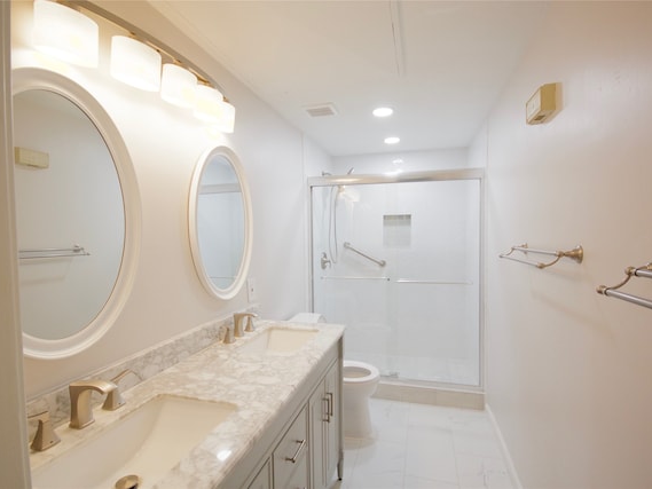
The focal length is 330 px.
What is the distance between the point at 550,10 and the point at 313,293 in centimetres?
253

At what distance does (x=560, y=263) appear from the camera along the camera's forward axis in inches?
49.6

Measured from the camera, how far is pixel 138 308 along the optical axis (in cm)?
125

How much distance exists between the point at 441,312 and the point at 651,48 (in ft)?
8.90

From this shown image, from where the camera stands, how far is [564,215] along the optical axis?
1225 millimetres

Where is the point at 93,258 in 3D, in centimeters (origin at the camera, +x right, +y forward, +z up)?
(-78, 111, -5)

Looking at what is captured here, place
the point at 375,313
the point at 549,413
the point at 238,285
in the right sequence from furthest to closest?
1. the point at 375,313
2. the point at 238,285
3. the point at 549,413

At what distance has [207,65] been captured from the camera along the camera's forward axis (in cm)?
167

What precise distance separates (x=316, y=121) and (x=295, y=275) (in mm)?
1273

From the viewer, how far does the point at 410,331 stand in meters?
3.30

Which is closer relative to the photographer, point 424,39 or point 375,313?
point 424,39

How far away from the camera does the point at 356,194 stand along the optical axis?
335 centimetres

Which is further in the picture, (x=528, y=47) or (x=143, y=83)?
(x=528, y=47)

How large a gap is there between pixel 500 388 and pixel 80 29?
281 centimetres

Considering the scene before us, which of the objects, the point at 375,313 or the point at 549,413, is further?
the point at 375,313

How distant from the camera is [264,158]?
226 cm

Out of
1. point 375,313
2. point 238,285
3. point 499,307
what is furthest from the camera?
point 375,313

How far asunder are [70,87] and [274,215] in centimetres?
150

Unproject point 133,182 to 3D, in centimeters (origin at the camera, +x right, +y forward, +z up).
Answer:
(-71, 122, 23)

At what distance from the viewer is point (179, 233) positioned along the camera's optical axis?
1.46 m

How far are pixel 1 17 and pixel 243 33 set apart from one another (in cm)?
142

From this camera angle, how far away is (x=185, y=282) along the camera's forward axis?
1.49 m

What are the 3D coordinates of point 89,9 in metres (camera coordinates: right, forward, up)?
(-0.71, 1.00, 0.70)
